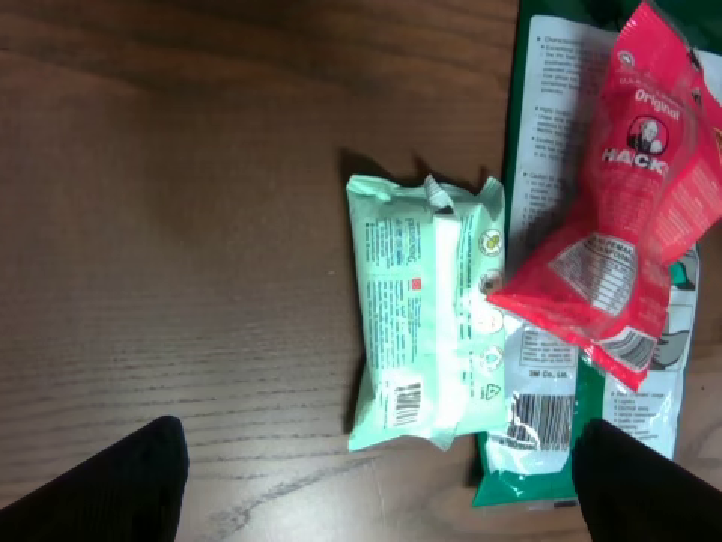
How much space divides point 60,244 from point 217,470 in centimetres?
12.4

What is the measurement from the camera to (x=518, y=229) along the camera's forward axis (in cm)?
24.8

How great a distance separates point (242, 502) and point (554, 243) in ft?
0.645

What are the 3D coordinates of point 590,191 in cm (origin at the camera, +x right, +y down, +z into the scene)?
(10.9, -3.7, 22.7)

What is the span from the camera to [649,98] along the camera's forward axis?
209mm

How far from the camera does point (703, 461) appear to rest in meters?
0.317

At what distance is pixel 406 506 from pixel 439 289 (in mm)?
125

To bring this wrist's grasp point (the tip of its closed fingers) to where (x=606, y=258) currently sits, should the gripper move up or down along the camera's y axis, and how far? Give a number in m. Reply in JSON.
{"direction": "up", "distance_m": 0.039}

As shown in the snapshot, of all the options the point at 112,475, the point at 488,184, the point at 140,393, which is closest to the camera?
the point at 112,475

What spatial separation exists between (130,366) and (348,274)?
0.107 m

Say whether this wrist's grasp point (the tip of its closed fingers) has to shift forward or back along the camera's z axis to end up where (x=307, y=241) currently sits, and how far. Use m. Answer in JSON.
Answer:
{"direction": "forward", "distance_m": 0.139}

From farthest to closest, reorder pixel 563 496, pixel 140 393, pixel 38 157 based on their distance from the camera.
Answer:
pixel 563 496 > pixel 140 393 > pixel 38 157

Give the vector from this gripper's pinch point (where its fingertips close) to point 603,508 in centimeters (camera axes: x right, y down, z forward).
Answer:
(4.0, 0.7, -1.3)

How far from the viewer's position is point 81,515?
0.217 ft

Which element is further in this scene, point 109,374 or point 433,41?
point 433,41

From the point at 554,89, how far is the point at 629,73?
39mm

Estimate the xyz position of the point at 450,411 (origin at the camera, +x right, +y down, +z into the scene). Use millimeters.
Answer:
(44, 69, 239)

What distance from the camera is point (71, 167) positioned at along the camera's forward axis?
206 mm

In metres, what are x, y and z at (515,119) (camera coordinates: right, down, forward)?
(0.079, -0.077, 0.247)

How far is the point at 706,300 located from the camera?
0.303m

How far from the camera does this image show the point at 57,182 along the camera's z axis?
0.674 ft

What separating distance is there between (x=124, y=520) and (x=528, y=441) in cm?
23.0

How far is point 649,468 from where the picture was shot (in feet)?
0.230

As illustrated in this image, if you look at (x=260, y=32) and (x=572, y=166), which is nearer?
(x=260, y=32)

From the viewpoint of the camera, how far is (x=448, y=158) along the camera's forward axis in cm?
24.8

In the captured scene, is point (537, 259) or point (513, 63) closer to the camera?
point (537, 259)

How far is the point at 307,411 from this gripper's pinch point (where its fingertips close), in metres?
0.155
